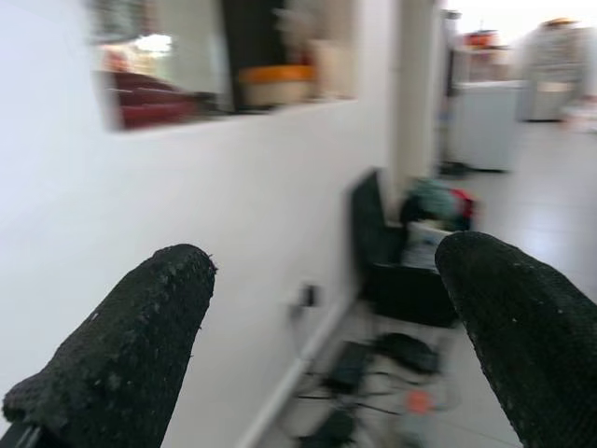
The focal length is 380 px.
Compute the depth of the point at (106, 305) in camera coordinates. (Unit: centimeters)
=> 7.1
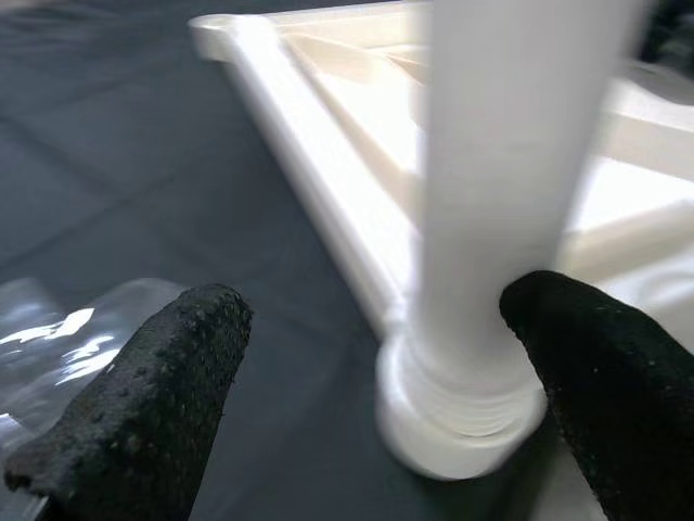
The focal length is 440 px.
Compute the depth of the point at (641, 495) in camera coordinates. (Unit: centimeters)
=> 6.2
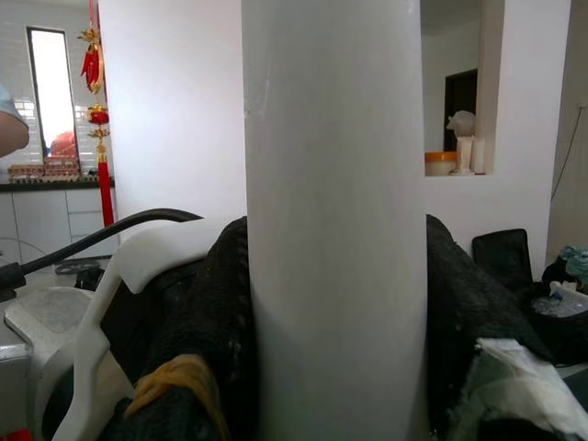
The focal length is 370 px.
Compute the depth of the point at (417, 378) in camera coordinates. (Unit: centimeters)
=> 6.2
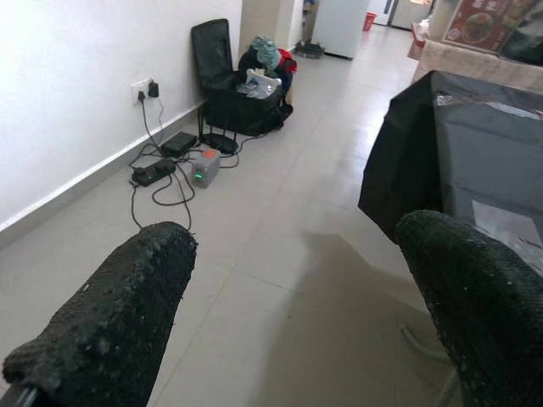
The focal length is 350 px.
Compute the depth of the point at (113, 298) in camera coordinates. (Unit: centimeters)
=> 6.3
